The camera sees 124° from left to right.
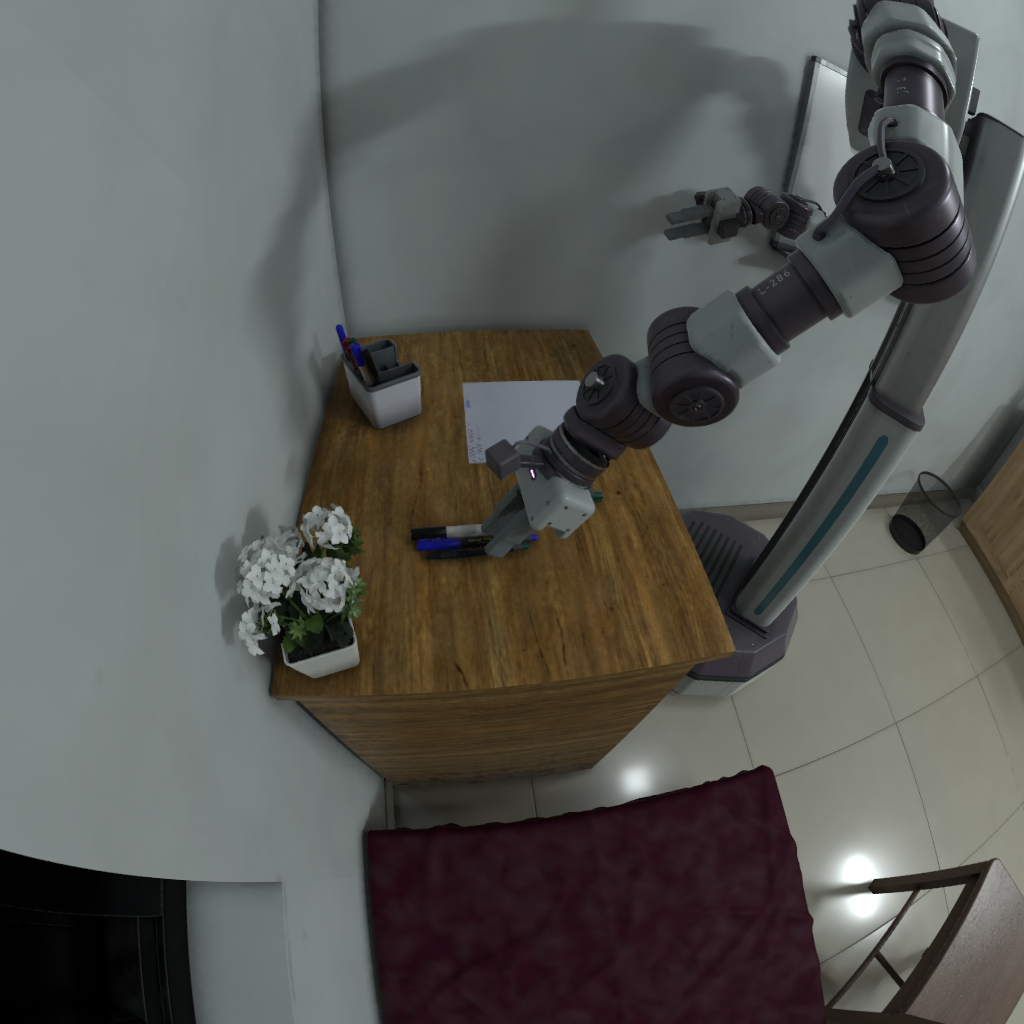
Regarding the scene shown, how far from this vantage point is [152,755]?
0.722 feet

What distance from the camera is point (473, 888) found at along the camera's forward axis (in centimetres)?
61.5

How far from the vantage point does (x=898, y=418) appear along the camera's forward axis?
22.60 inches

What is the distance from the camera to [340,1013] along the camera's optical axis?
1.083ft

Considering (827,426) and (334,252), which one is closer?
(334,252)

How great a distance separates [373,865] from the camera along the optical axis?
0.63 m

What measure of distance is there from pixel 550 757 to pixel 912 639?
4.901 feet

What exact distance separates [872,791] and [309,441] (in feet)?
5.57

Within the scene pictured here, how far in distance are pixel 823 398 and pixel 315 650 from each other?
149.6 centimetres

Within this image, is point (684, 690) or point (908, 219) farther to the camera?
point (684, 690)

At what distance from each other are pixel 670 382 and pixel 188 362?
0.39 m

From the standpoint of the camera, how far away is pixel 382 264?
831 mm

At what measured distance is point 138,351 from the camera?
9.53 inches

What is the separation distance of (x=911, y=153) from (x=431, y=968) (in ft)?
3.65

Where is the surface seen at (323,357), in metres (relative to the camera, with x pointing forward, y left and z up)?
(0.748, 0.327, 0.268)

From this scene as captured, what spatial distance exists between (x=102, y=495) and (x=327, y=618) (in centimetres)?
24.3

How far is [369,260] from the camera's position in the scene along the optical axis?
0.82 meters

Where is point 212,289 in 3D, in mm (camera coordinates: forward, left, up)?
(341, 275, 204)

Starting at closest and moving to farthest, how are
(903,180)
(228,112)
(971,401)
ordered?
1. (903,180)
2. (228,112)
3. (971,401)

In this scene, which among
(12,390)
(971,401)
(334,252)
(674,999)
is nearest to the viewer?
(12,390)

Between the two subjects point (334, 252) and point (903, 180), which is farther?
point (334, 252)

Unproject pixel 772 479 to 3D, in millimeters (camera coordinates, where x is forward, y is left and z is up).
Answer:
(1488, -914, 114)

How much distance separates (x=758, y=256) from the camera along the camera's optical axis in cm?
87.8
